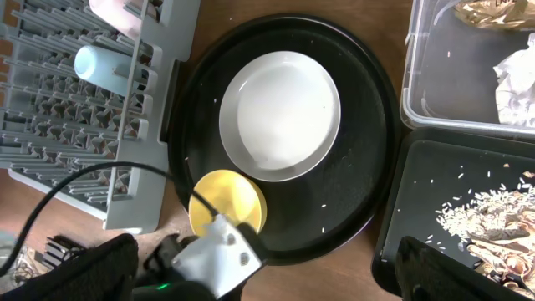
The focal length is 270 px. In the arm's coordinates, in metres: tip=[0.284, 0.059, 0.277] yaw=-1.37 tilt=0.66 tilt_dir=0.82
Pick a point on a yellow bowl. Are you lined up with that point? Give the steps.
Yellow bowl: pixel (227, 189)
Where the gripper would land if it went straight down: (355, 195)
Gap right in the image: about -0.184 m
Gap up in the image: about 0.004 m
Image right, in the arm's axes = (cos(yaw), sin(yaw)) = (cos(-1.37), sin(-1.37)) = (0.199, -0.980)
Image up, in the arm's axes = (-sin(yaw), cos(yaw)) = (0.980, 0.199)
Move = gap right * image right + gap up * image up = -0.184 * (0.199, -0.980) + 0.004 * (0.980, 0.199) = (-0.033, 0.181) m
Target = tip + move = (0.284, 0.059) + (-0.033, 0.181) = (0.251, 0.240) m
Length of the move = sqrt((-0.033)^2 + 0.181^2) = 0.184 m
Lined up (within 0.02 m)? 0.184 >= 0.02, so no
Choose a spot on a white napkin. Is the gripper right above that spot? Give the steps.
White napkin: pixel (515, 69)
Where the gripper would land if it went straight down: (355, 195)
Gap right in the image: about 0.159 m
Gap up in the image: about 0.130 m
Image right, in the arm's axes = (cos(yaw), sin(yaw)) = (cos(-1.37), sin(-1.37)) = (0.199, -0.980)
Image up, in the arm's axes = (-sin(yaw), cos(yaw)) = (0.980, 0.199)
Move = gap right * image right + gap up * image up = 0.159 * (0.199, -0.980) + 0.130 * (0.980, 0.199) = (0.159, -0.130) m
Target = tip + move = (0.284, 0.059) + (0.159, -0.130) = (0.443, -0.071) m
Length of the move = sqrt(0.159^2 + (-0.130)^2) = 0.205 m
Lined up (within 0.02 m)? 0.205 >= 0.02, so no
